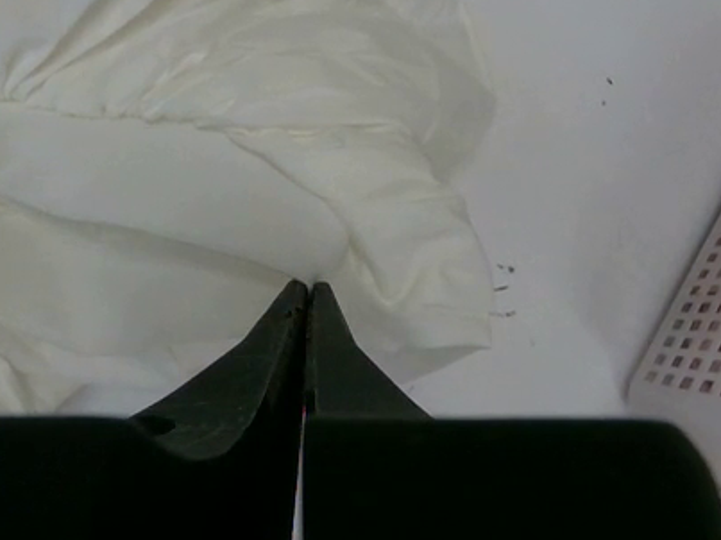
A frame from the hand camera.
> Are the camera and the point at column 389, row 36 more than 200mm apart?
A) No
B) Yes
B
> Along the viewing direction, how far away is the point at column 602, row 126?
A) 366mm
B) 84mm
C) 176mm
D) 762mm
A
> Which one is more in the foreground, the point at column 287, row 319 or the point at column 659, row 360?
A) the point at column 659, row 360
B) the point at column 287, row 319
B
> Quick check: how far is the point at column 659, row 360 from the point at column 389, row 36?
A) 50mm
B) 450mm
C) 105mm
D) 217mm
D
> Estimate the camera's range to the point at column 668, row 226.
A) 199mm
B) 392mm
B
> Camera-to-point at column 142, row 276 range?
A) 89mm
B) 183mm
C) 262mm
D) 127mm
C
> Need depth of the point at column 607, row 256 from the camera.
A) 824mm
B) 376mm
B
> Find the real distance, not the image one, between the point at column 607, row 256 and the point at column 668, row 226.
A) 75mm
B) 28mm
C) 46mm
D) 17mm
C
